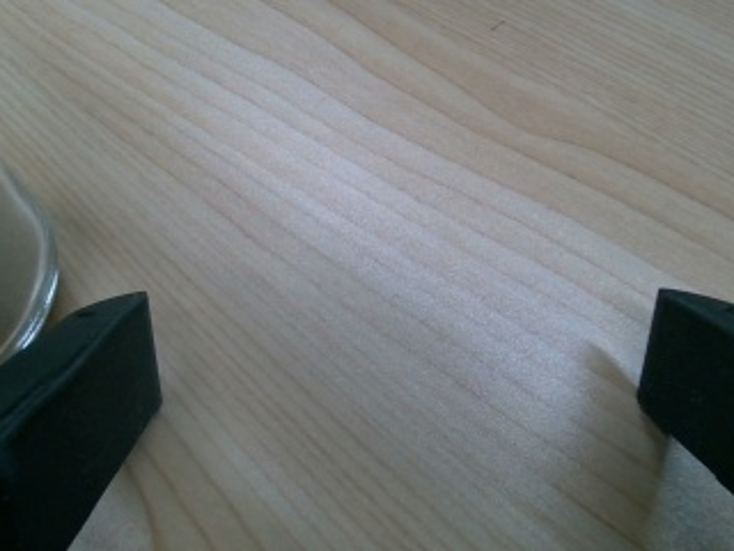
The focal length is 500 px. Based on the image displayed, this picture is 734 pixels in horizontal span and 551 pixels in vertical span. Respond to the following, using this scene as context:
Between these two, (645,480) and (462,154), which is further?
(462,154)

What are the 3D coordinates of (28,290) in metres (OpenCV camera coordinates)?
(-0.078, 0.003, 0.112)

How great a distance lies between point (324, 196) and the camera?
150 mm

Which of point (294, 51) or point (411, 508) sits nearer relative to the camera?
point (411, 508)

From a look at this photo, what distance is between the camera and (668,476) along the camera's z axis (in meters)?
0.115

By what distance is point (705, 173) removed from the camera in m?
0.158

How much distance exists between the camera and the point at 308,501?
11.1 centimetres

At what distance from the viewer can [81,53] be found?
0.179 metres

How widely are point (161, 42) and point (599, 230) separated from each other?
166 mm

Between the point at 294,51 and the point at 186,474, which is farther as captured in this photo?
the point at 294,51

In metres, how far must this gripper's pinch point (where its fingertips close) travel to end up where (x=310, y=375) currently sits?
0.029

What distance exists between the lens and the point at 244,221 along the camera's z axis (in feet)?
0.476

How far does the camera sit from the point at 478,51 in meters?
0.184

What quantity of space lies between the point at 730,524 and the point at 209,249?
0.136 meters

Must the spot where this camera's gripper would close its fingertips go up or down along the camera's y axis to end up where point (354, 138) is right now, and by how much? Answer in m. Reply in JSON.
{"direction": "up", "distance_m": 0.051}

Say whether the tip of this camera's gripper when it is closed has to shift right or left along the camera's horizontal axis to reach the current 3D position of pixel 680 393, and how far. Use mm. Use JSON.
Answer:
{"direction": "right", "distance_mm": 49}

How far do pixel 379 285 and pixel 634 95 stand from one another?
0.117 meters

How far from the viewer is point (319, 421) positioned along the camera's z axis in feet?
0.391

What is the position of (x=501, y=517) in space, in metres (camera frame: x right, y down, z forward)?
(0.030, 0.053, 0.111)

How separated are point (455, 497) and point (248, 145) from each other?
0.386ft

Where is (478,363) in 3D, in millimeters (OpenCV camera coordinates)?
(28, 22, 127)

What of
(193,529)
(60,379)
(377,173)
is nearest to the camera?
(60,379)

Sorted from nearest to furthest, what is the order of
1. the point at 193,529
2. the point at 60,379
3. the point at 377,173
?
1. the point at 60,379
2. the point at 193,529
3. the point at 377,173

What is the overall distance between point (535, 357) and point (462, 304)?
0.023 m

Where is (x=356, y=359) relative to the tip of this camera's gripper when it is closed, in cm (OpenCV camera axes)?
(-0.8, 1.5, 1.4)

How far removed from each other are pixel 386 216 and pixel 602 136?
7.8 cm

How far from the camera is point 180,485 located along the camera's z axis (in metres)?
0.111
